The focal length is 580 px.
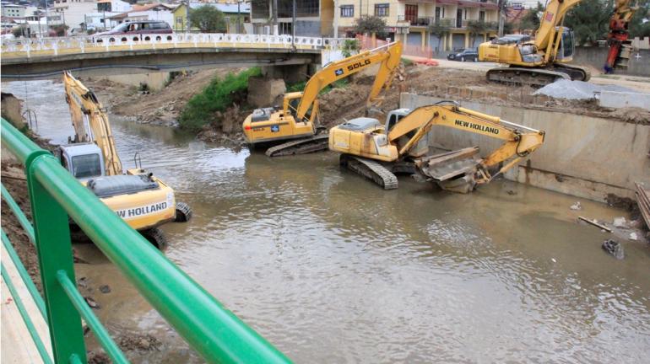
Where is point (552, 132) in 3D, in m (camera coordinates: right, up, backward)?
(7.47, 1.62, -18.89)

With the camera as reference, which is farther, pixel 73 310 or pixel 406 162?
pixel 406 162

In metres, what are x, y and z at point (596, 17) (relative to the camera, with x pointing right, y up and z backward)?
(16.26, 9.89, -34.47)

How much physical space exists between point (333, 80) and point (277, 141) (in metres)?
3.41

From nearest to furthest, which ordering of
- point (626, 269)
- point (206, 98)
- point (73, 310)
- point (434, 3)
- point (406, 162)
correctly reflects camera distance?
point (73, 310) < point (626, 269) < point (406, 162) < point (206, 98) < point (434, 3)

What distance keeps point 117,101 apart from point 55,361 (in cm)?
4128

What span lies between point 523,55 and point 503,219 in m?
10.5

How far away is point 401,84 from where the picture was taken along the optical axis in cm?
2806

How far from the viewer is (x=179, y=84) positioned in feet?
131

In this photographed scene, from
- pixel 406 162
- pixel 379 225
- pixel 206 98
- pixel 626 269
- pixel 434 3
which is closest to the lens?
pixel 626 269

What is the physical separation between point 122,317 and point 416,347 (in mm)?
4972

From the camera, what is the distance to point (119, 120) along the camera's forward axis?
33.5 metres

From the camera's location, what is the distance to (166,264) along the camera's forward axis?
102 centimetres

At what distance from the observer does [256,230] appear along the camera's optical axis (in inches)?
586

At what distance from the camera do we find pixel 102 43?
2383cm

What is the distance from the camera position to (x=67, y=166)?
13805 millimetres

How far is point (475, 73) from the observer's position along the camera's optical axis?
27.7 meters

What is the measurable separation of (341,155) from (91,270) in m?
11.4

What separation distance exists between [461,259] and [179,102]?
26.0m

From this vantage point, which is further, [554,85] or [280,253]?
[554,85]

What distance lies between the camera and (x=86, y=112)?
15.2 meters

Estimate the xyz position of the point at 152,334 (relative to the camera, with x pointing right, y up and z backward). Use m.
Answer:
(-2.76, -2.44, -9.20)

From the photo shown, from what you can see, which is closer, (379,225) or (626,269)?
(626,269)
